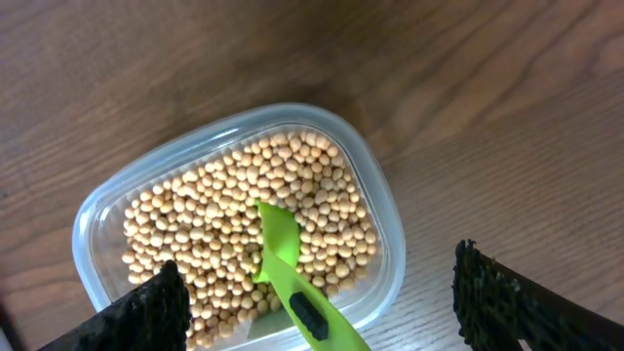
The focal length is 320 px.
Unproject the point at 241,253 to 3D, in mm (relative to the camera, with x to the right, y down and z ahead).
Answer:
(-40, 48, 188)

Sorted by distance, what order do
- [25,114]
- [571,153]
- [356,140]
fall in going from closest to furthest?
[356,140] → [571,153] → [25,114]

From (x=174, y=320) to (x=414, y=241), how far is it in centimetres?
17.2

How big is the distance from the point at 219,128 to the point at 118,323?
0.331 ft

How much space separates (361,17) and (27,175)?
0.892 ft

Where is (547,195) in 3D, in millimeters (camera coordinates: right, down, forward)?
(155, 14, 204)

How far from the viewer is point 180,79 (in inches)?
8.62

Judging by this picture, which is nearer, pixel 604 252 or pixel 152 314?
pixel 152 314

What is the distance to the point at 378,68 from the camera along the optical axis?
0.205m

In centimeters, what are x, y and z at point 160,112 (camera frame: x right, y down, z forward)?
(-10.5, -4.3, 22.3)

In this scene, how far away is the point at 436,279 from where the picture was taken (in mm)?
218

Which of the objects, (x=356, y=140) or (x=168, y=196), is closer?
(x=356, y=140)

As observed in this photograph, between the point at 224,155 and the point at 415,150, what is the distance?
12.2 centimetres

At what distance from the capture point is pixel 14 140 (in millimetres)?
238

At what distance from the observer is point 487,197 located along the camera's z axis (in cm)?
20.8

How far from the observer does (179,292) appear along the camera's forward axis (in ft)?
0.282

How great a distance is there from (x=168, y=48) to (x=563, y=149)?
270 mm

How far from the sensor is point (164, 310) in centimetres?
7.7

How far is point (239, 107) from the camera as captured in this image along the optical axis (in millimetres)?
217

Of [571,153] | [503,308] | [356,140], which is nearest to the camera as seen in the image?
[503,308]

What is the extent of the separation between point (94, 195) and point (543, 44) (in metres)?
0.269

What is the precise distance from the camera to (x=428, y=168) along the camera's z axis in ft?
0.687

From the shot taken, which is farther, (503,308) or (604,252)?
(604,252)
